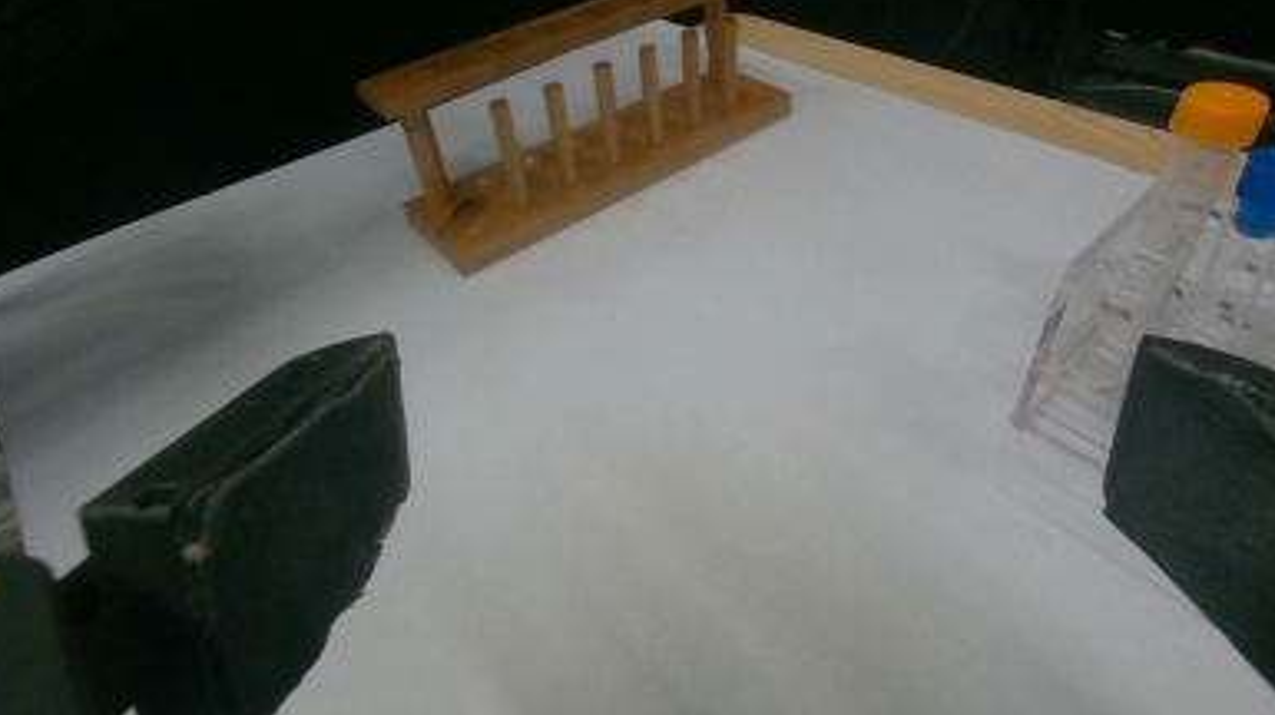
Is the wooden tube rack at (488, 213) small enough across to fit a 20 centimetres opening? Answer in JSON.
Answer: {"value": true}
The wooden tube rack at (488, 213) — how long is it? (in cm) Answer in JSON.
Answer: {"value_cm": 20}
